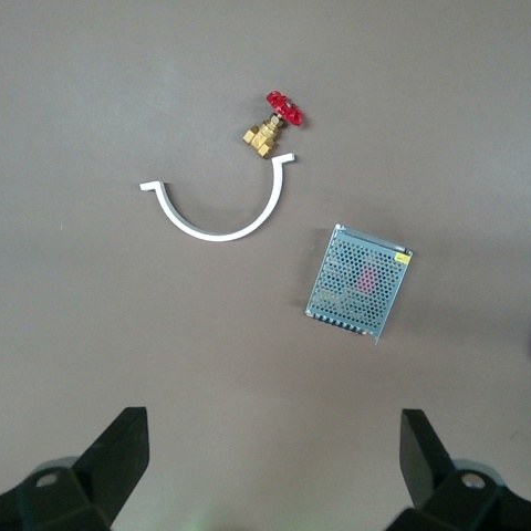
Looking down the gripper's axis, the fingertips are behind the red-handled brass valve near (261,137) by 0.375 m.
Laterally, the red-handled brass valve near (261,137) lies away from the gripper tips by 0.038 m left.
From the wrist cam's viewpoint, getting the tool on the red-handled brass valve near (261,137) means going up.
